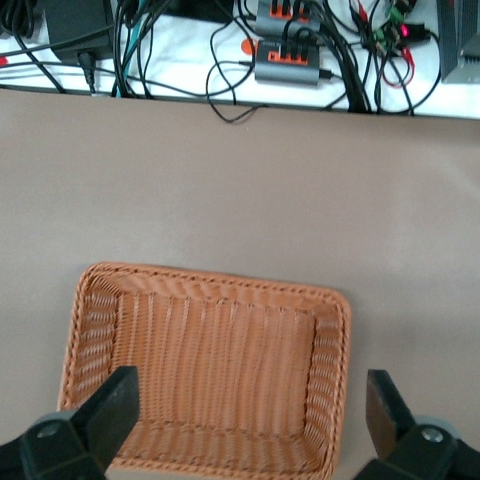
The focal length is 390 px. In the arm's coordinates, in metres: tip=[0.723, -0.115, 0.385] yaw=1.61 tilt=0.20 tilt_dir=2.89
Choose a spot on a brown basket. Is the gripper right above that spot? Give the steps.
Brown basket: pixel (240, 359)
Where the gripper would land: (256, 316)
Offset right in the picture ≈ -0.023 m
Offset up in the picture ≈ -0.058 m
Picture right, in the arm's axes = (cos(yaw), sin(yaw)) = (cos(1.61), sin(1.61)) = (-0.039, 0.999)
Picture up, in the arm's axes = (-sin(yaw), cos(yaw)) = (-0.999, -0.039)
Move = offset right × picture right + offset up × picture up = -0.023 × (-0.039, 0.999) + (-0.058) × (-0.999, -0.039) = (0.059, -0.021) m
Goal = tip + move = (0.723, -0.115) + (0.059, -0.021) = (0.782, -0.136) m
Distance to move = √(0.059² + (-0.021)²) = 0.063 m
Lined up (within 0.02 m)? 0.063 ≥ 0.02, so no
